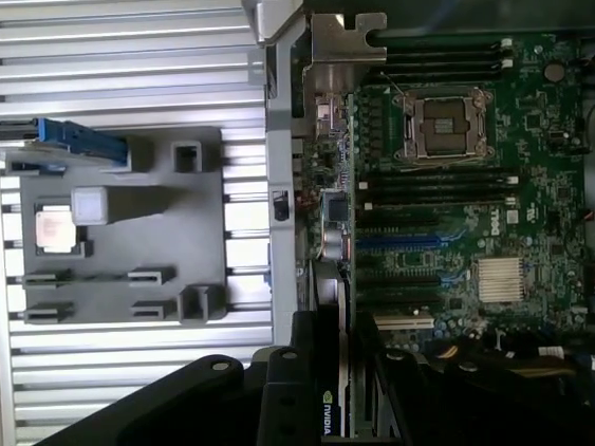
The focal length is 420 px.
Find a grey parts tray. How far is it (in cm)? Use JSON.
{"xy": [153, 266], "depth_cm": 44.4}
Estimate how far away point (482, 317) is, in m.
0.426
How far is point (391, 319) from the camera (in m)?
0.419
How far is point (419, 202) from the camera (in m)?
0.421
